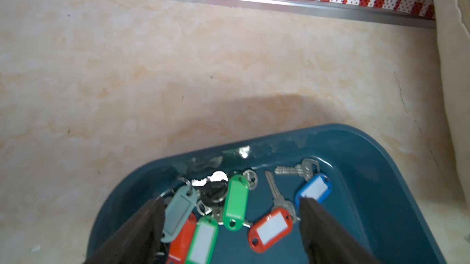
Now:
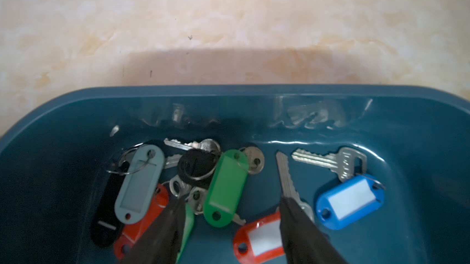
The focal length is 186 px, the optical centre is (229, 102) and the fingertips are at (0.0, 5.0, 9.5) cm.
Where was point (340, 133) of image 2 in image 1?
[301, 151]
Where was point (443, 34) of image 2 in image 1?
[373, 97]
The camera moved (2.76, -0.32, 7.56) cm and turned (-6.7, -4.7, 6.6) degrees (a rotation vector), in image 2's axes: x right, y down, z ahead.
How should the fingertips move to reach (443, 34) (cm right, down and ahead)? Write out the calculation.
In image 1: (373, 97)
Lens distortion: small
With the camera's turn undone = (373, 97) rotated by (6.7, 4.7, -6.6) degrees = (399, 55)
Disparity in x = 399 - 443 = -44 px
Pixels from centre = 399 - 229 = 170 px
Depth = (focal length × move right - pixels from centre × move ahead) / disparity = (186 × 2.76 - 170 × 7.56) / (-44) = (513.36 - 1285.2) / (-44) = -771.84 / (-44) = 17.5 cm
Right of the camera ≈ 20.2 cm
Down from the camera ≈ -6.0 cm
From the fingertips = (right, down, depth) - fingertips = (20.2, -6.0, 17.5) - (0.0, 5.0, 9.5) = (20.2, -11.0, 8.0) cm
Between the fingers? no
